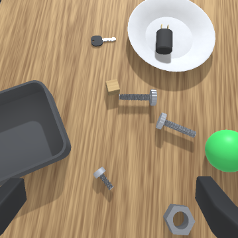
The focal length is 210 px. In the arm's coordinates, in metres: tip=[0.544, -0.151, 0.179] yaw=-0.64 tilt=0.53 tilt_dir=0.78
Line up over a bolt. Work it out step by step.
Bolt: pixel (103, 177)
Going straight down, the gripper lands at: (109, 177)
Error right in the picture: about -0.010 m
Error up in the picture: about 0.000 m
Picture right, in the arm's axes = (cos(yaw), sin(yaw)) = (cos(-0.64), sin(-0.64)) = (0.802, -0.597)
Picture up, in the arm's axes = (-sin(yaw), cos(yaw)) = (0.597, 0.802)
Move = error right * picture right + error up * picture up = -0.010 * (0.802, -0.597) + 0.000 * (0.597, 0.802) = (-0.008, 0.006) m
New position = tip + move = (0.544, -0.151) + (-0.008, 0.006) = (0.536, -0.145) m
Length of the move = sqrt((-0.008)^2 + 0.006^2) = 0.010 m
Lined up to begin with (within 0.02 m)? 0.010 < 0.02, so yes
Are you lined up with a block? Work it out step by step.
Block: pixel (113, 87)
Going straight down, the gripper lands at: (109, 177)
Error right in the picture: about 0.004 m
Error up in the picture: about 0.150 m
Picture right, in the arm's axes = (cos(yaw), sin(yaw)) = (cos(-0.64), sin(-0.64)) = (0.802, -0.597)
Picture up, in the arm's axes = (-sin(yaw), cos(yaw)) = (0.597, 0.802)
Move = error right * picture right + error up * picture up = 0.004 * (0.802, -0.597) + 0.150 * (0.597, 0.802) = (0.093, 0.118) m
New position = tip + move = (0.544, -0.151) + (0.093, 0.118) = (0.637, -0.033) m
Length of the move = sqrt(0.093^2 + 0.118^2) = 0.150 m
Lined up (within 0.02 m)? 0.150 >= 0.02, so no
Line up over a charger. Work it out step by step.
Charger: pixel (164, 41)
Going straight down, the gripper lands at: (109, 177)
Error right in the picture: about 0.097 m
Error up in the picture: about 0.238 m
Picture right, in the arm's axes = (cos(yaw), sin(yaw)) = (cos(-0.64), sin(-0.64)) = (0.802, -0.597)
Picture up, in the arm's axes = (-sin(yaw), cos(yaw)) = (0.597, 0.802)
Move = error right * picture right + error up * picture up = 0.097 * (0.802, -0.597) + 0.238 * (0.597, 0.802) = (0.220, 0.133) m
New position = tip + move = (0.544, -0.151) + (0.220, 0.133) = (0.764, -0.018) m
Length of the move = sqrt(0.220^2 + 0.133^2) = 0.257 m
Lined up to begin with (within 0.02 m)? 0.257 >= 0.02, so no
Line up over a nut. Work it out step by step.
Nut: pixel (186, 223)
Going straight down, the gripper lands at: (109, 177)
Error right in the picture: about 0.118 m
Error up in the picture: about -0.068 m
Picture right, in the arm's axes = (cos(yaw), sin(yaw)) = (cos(-0.64), sin(-0.64)) = (0.802, -0.597)
Picture up, in the arm's axes = (-sin(yaw), cos(yaw)) = (0.597, 0.802)
Move = error right * picture right + error up * picture up = 0.118 * (0.802, -0.597) + (-0.068) * (0.597, 0.802) = (0.054, -0.125) m
New position = tip + move = (0.544, -0.151) + (0.054, -0.125) = (0.598, -0.276) m
Length of the move = sqrt(0.054^2 + (-0.125)^2) = 0.136 m
Lined up to begin with (within 0.02 m)? 0.136 >= 0.02, so no
